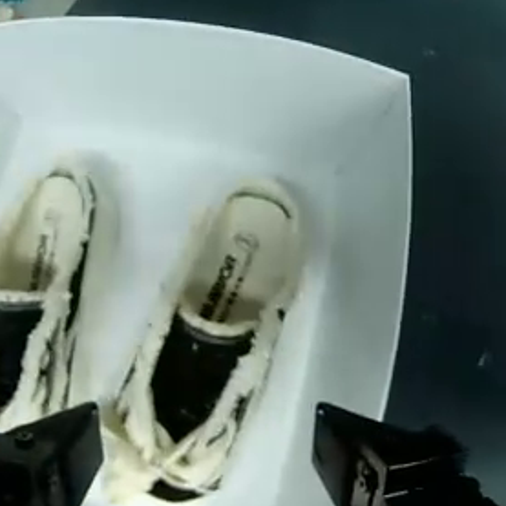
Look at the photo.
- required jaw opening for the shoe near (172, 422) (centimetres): 7
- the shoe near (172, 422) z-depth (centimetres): 22
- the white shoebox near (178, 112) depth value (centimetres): 27
